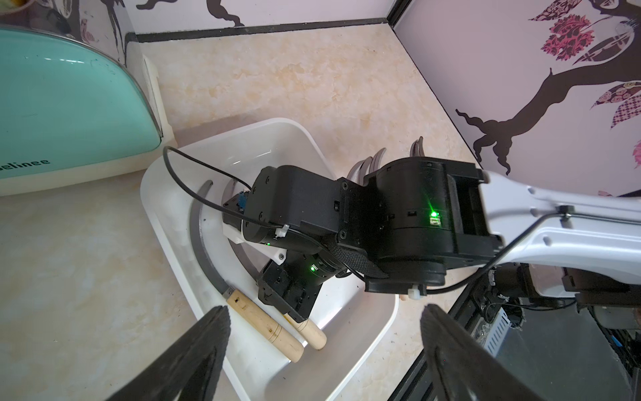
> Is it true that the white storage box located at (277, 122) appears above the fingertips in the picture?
yes
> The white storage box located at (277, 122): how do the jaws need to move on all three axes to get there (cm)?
left by 7.3 cm, up by 1.7 cm, forward by 31.3 cm
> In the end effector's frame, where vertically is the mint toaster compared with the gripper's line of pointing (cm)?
up by 5.3 cm
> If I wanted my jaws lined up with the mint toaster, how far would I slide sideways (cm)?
left by 23.9 cm
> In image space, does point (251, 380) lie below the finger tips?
yes
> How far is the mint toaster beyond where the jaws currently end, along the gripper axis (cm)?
approximately 15.7 cm
